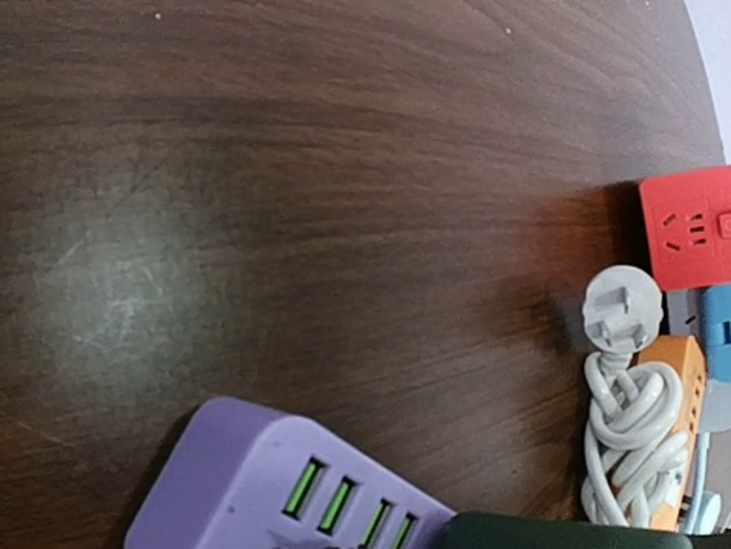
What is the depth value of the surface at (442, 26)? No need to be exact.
Around 18 cm.
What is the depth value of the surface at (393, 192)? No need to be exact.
Around 15 cm.
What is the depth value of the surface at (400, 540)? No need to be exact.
Around 10 cm.
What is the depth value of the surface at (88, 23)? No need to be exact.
Around 10 cm.
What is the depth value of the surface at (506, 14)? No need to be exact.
Around 21 cm.
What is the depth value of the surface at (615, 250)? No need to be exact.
Around 26 cm.
